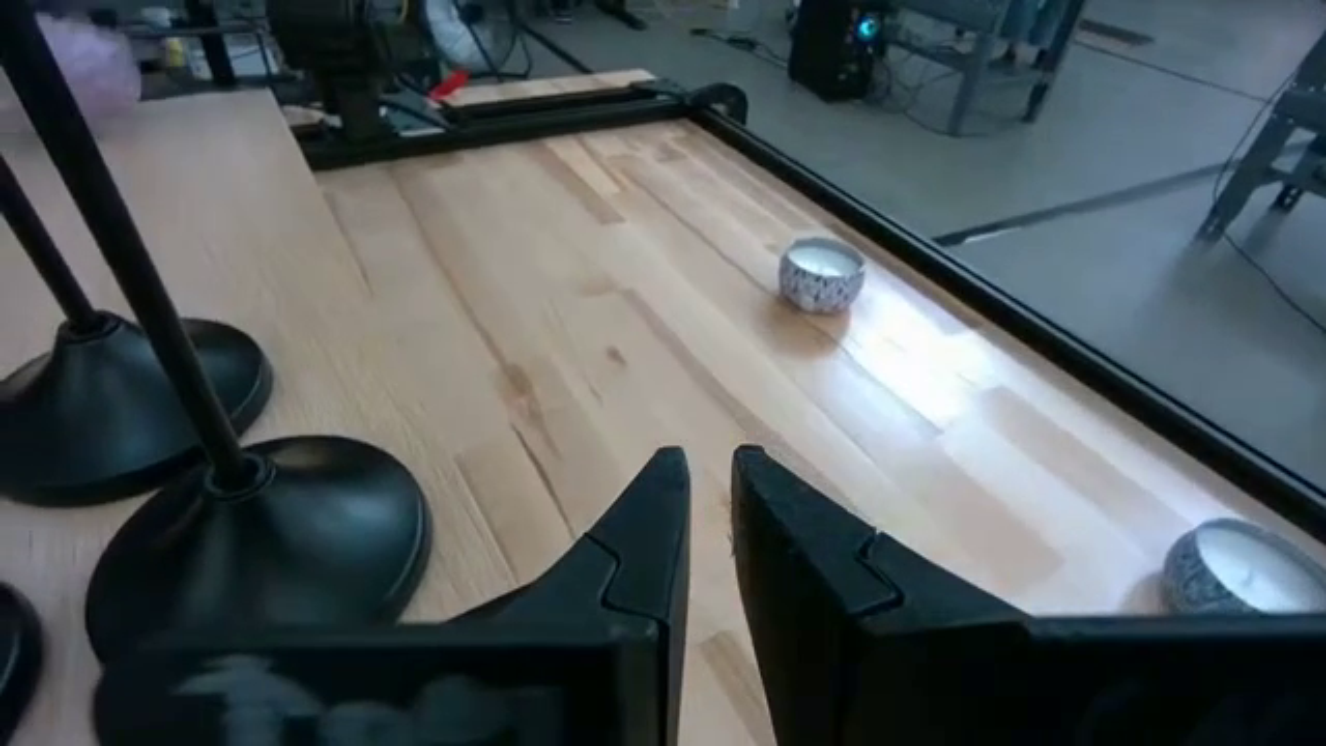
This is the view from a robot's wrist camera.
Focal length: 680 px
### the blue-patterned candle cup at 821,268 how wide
About 0.061 m.

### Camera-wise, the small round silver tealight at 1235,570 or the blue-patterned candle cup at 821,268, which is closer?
The small round silver tealight is closer.

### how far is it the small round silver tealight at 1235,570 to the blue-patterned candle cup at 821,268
0.289 m or so.

